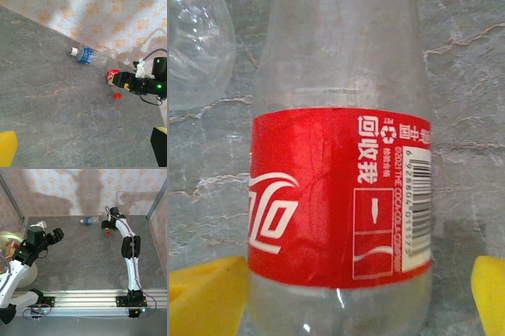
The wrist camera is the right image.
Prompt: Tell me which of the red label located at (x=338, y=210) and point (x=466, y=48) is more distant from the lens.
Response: Point (x=466, y=48)

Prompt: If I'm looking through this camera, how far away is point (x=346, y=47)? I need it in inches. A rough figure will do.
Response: Approx. 3 inches

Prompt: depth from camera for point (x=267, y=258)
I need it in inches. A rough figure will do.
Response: Approx. 3 inches

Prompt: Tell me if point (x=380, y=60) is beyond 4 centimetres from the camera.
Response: Yes

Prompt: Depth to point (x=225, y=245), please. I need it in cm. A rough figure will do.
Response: Approx. 14 centimetres

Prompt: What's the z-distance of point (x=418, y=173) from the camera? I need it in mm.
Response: Approx. 76 millimetres

